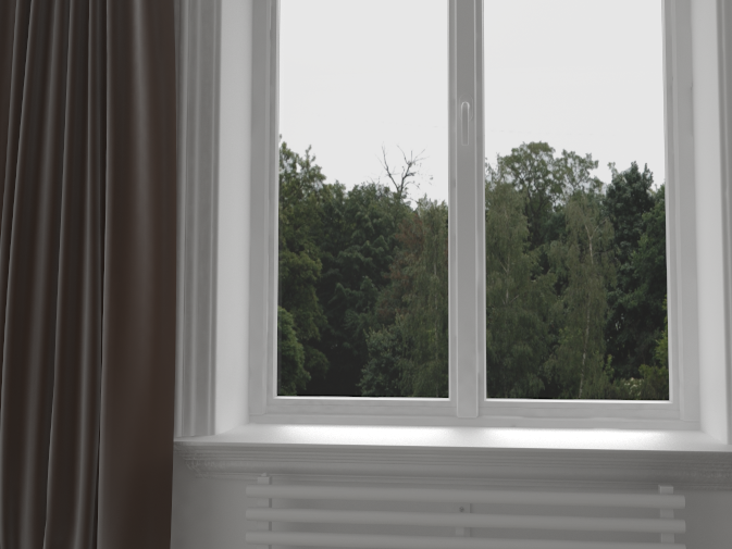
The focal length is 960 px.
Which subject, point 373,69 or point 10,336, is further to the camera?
point 373,69

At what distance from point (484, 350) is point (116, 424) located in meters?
0.91

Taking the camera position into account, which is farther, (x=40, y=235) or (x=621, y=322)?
(x=621, y=322)

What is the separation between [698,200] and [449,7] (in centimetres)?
79

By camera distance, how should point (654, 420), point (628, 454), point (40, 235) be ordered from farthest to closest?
point (654, 420)
point (40, 235)
point (628, 454)

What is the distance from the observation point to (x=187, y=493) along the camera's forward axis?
2.16m

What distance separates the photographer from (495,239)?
244 centimetres

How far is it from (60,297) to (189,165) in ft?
1.35

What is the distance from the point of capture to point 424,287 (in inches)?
96.9

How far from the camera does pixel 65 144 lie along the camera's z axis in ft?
6.86

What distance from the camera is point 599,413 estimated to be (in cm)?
236

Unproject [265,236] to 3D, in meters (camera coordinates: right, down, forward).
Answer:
(-0.26, -0.10, 2.50)

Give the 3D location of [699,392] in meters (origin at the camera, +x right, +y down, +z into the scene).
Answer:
(0.80, 0.28, 2.30)

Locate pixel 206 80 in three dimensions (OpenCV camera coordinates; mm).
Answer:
(-370, -448, 2224)

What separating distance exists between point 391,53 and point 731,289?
1046mm

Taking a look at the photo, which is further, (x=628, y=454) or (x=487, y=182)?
(x=487, y=182)

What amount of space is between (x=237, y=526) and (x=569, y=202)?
3.67 ft

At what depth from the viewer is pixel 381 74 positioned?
251cm

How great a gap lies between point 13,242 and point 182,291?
1.22 ft

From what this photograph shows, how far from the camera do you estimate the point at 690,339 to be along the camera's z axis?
2330 millimetres

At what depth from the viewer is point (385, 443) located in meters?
2.04

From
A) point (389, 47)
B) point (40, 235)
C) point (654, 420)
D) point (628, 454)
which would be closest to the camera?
point (628, 454)

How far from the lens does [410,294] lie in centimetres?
247
